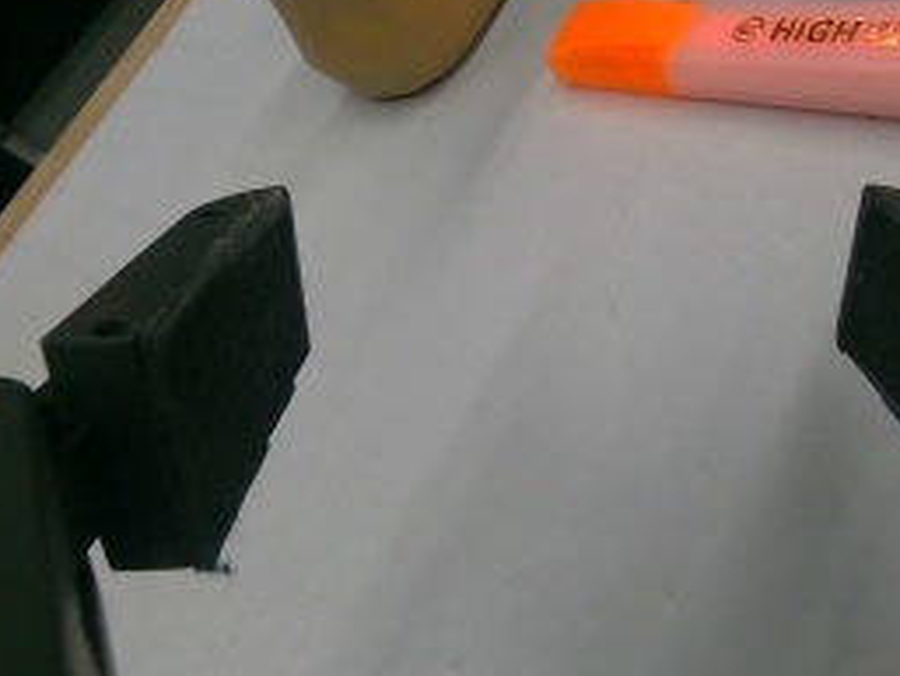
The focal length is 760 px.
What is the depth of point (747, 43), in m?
0.168
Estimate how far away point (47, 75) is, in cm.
144.0
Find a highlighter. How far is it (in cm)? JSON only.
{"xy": [817, 57], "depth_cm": 15.7}
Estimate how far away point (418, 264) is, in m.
0.207
